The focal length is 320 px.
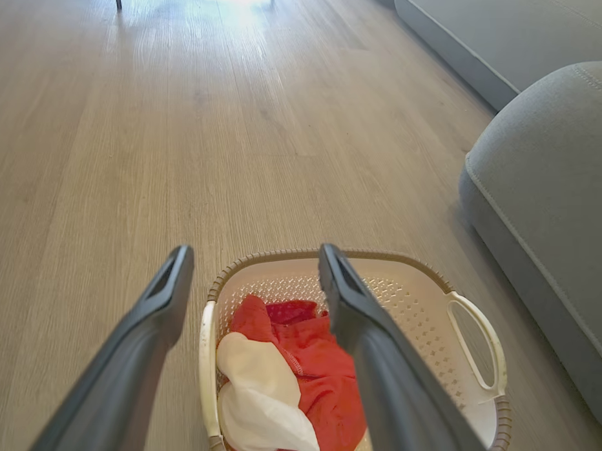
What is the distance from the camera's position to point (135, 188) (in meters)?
0.560

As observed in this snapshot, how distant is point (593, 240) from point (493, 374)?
9.93 inches

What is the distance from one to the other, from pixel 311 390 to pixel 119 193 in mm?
459

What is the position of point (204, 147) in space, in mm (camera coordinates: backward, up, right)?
(-669, 172, -213)

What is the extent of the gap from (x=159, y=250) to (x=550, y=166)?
616 millimetres

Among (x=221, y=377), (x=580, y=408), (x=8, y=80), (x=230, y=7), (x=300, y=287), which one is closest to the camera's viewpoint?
(x=221, y=377)

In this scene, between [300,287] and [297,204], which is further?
[297,204]

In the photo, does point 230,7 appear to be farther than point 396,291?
Yes

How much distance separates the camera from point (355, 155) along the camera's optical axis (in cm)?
77.0

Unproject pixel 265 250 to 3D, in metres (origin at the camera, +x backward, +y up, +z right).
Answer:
(-0.550, -0.042, -0.064)

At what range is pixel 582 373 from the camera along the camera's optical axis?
1.613 ft

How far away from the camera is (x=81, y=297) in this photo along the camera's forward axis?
0.426 meters

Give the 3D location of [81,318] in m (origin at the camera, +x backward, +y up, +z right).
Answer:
(-0.410, -0.131, -0.305)

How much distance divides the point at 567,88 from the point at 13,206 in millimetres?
891

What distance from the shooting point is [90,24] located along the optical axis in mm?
870

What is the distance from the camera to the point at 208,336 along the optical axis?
11.03 inches

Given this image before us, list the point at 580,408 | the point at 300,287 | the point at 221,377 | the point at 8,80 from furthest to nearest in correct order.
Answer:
1. the point at 8,80
2. the point at 580,408
3. the point at 300,287
4. the point at 221,377

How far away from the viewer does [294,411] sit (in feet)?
1.059

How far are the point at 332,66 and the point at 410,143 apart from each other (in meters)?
0.397

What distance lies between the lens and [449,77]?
1179mm

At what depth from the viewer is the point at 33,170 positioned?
1.733 feet

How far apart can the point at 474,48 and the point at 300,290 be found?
1063mm

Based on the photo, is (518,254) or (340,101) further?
(340,101)
